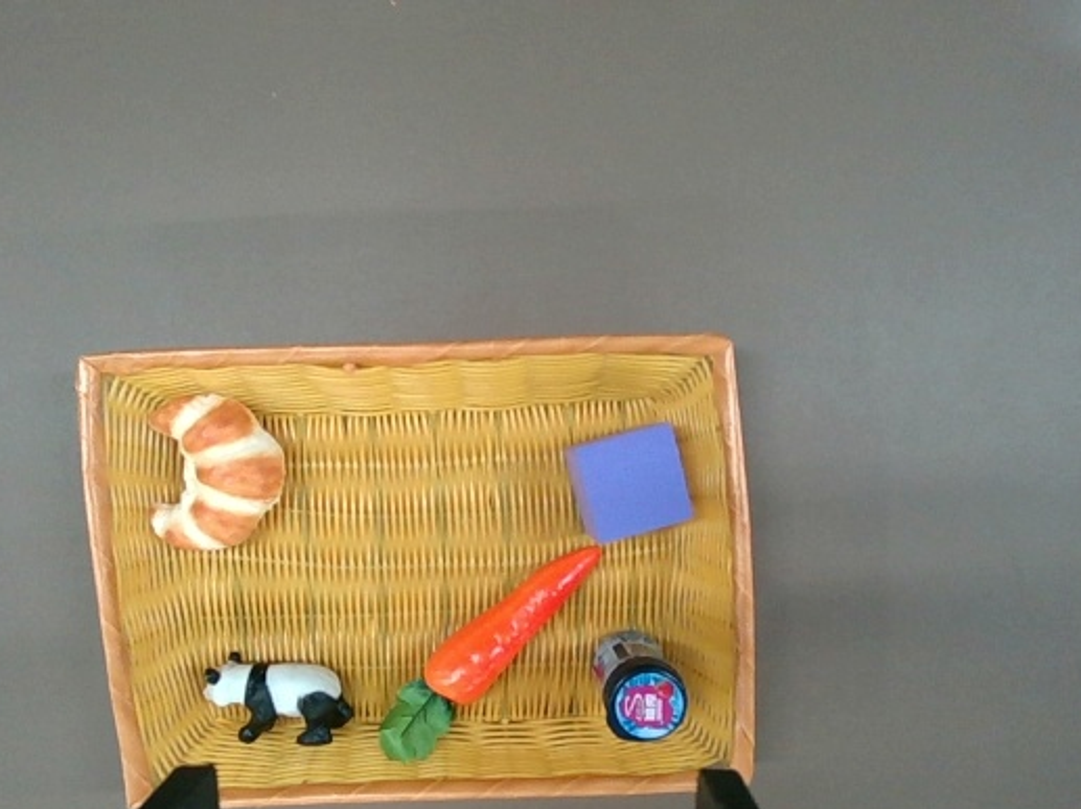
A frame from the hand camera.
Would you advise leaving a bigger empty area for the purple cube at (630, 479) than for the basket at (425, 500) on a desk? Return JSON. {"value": "no"}
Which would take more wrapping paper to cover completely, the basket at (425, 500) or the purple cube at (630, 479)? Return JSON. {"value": "the basket"}
